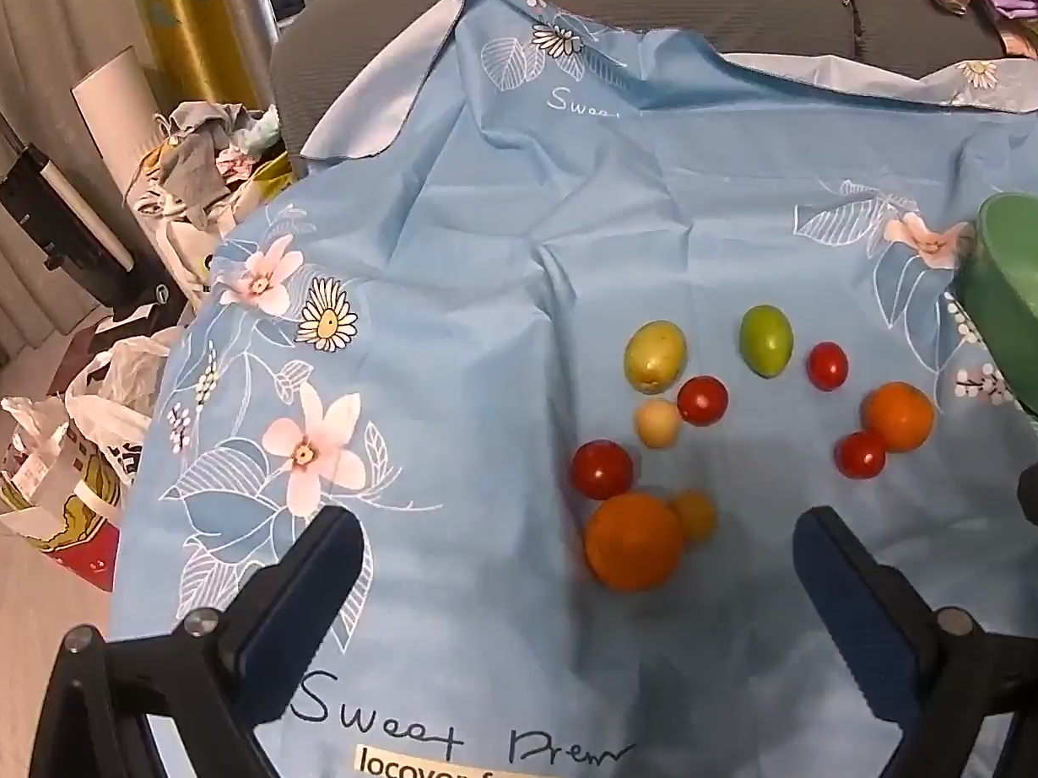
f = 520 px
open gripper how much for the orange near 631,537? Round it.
approx. 4 centimetres

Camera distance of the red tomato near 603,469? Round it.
approx. 25 centimetres

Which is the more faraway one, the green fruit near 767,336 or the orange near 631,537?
the green fruit

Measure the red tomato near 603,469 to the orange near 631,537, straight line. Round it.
approx. 5 centimetres

